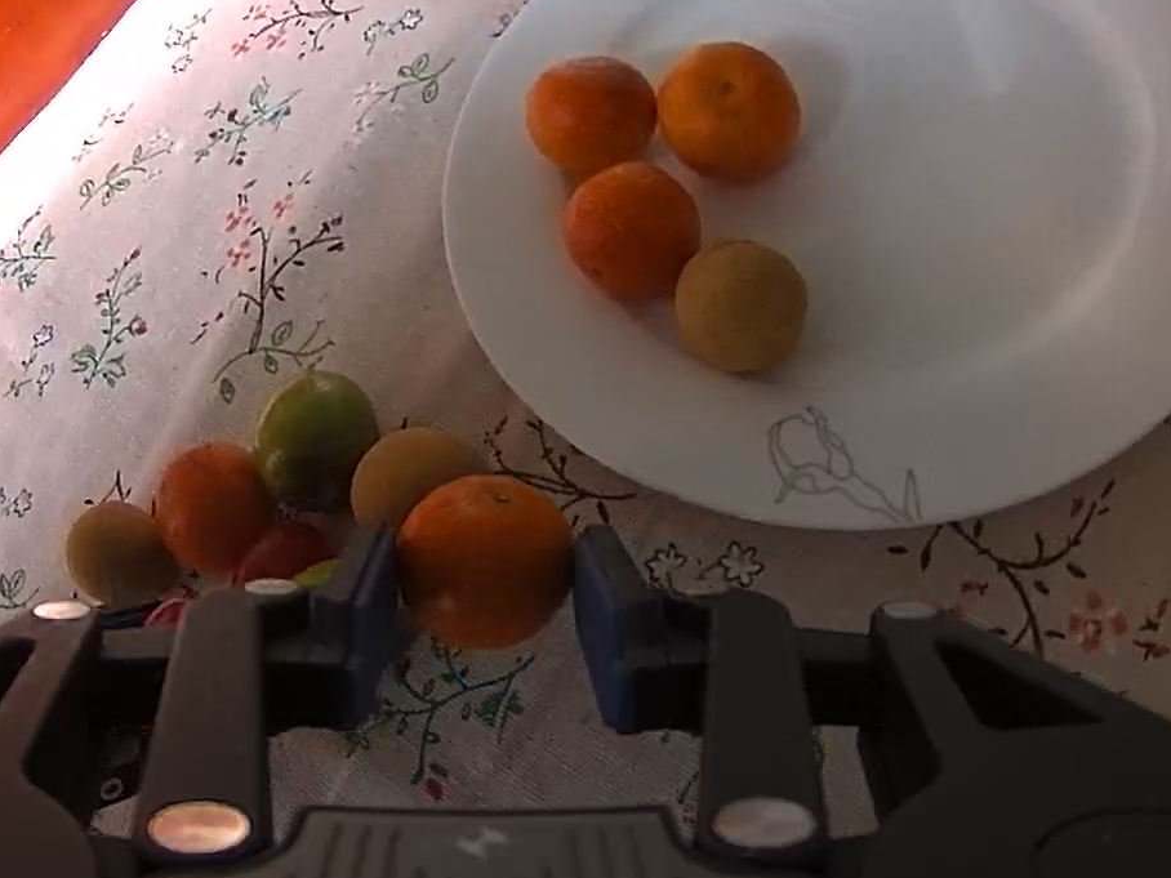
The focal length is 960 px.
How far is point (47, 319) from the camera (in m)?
0.32
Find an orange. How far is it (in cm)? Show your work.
Location: (481, 544)
Endpoints: (484, 476), (484, 647)
Span in the image = 647 - 476 = 171 px
Physical span ≈ 2.5 cm
Distance from the camera = focal length × physical span / span in the image = 960 × 2.5 / 171 = 14.0 cm
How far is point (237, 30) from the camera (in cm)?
36.6
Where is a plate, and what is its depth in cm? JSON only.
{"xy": [1025, 201], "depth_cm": 18.5}
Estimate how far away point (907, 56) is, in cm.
21.8
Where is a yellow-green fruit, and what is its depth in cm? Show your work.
Location: (739, 299)
Endpoints: (740, 241), (740, 373)
Span in the image = 373 - 241 = 132 px
Physical span ≈ 2.6 cm
Distance from the camera = focal length × physical span / span in the image = 960 × 2.6 / 132 = 18.9 cm
